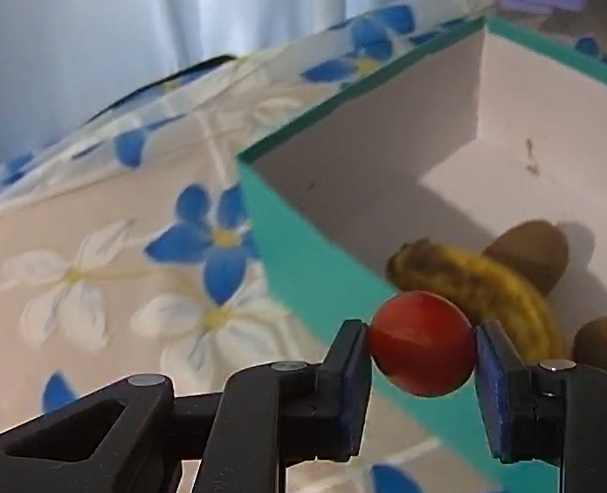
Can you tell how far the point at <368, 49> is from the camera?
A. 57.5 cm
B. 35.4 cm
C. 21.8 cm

A.

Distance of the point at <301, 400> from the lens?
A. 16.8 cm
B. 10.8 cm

B.

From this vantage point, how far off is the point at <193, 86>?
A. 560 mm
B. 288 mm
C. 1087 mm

A.

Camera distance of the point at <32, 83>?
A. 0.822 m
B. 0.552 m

B.

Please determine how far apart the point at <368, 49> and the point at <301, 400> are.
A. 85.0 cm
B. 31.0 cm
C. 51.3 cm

C.

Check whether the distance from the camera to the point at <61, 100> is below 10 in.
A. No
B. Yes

A.

